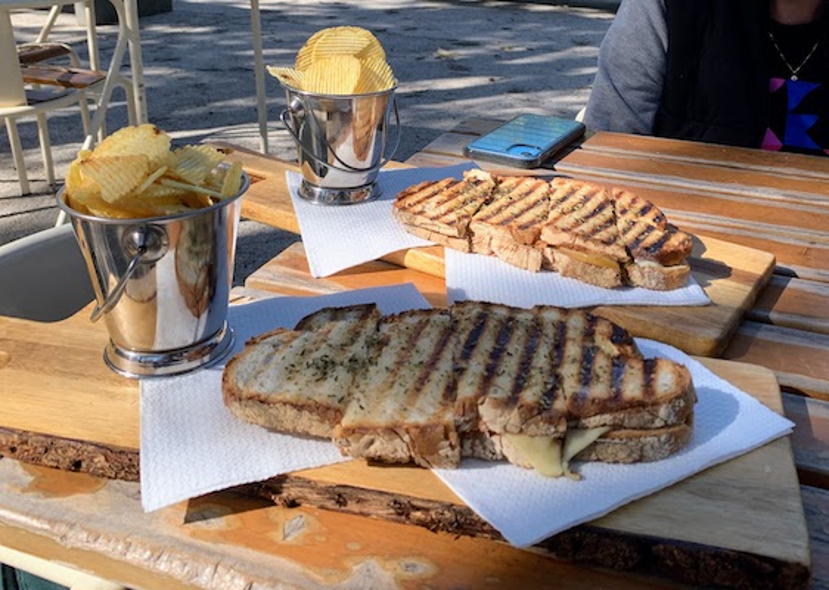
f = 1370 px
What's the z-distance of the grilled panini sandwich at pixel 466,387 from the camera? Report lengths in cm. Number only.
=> 79.8
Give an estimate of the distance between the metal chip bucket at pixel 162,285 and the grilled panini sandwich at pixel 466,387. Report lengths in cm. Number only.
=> 19.5
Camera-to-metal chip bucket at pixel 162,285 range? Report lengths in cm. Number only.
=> 83.1
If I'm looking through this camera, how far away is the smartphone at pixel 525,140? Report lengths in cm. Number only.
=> 131.9
